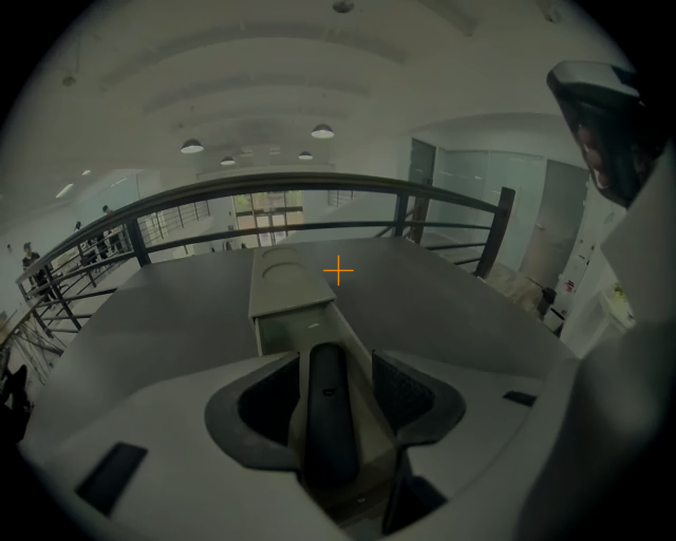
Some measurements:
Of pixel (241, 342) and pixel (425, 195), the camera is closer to pixel (241, 342).
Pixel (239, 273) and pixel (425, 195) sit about 1018 millimetres from each other.
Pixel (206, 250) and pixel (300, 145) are 6665 millimetres apart.
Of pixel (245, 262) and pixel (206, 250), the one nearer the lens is pixel (245, 262).
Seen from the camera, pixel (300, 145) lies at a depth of 5314 millimetres.
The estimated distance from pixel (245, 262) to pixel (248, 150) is 6992 millimetres.
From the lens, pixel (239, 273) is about 436 millimetres away.
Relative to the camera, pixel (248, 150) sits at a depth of 4744 millimetres.
